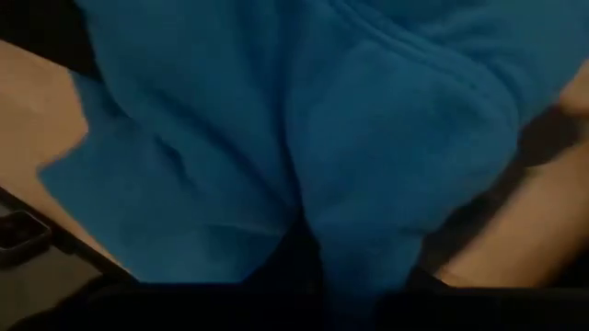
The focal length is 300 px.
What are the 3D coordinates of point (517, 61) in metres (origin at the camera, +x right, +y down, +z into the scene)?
(0.065, -0.031, 0.086)

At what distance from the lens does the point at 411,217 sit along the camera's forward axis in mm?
84

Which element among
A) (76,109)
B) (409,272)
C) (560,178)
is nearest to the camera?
(409,272)

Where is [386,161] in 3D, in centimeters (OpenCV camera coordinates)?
(2.6, -0.2, 8.5)

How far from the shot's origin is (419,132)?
0.083 meters

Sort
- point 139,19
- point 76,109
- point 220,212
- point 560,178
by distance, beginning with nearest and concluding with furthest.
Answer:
point 139,19
point 220,212
point 560,178
point 76,109

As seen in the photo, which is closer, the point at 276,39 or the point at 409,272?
the point at 409,272

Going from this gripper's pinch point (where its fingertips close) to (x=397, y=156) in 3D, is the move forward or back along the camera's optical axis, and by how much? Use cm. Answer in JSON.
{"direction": "back", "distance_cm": 2.5}

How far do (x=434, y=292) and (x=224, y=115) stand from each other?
0.078m

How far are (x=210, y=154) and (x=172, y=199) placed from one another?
2.5cm

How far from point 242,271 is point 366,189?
59 mm

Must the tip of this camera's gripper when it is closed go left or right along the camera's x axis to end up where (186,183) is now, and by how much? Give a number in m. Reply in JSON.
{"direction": "left", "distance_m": 0.050}

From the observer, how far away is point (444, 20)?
82 millimetres

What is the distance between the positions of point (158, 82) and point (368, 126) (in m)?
0.065

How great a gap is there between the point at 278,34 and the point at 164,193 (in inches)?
2.72

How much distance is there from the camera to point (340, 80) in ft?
0.284

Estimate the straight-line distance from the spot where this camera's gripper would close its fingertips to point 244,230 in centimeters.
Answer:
3.0

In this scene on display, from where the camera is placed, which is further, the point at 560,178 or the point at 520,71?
the point at 560,178

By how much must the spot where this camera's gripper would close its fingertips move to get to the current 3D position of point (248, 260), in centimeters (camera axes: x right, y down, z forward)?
(-2.8, 1.7, 0.4)

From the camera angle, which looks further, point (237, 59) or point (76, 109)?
point (76, 109)

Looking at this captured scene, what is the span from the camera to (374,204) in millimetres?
85

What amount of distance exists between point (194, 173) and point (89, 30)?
50 mm

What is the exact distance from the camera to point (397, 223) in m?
0.084

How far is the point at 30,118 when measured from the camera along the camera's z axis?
30.0cm

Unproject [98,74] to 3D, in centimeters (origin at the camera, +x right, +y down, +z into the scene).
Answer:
(-6.0, -2.8, 9.1)

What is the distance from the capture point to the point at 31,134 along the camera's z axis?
11.99 inches

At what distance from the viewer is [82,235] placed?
0.319m
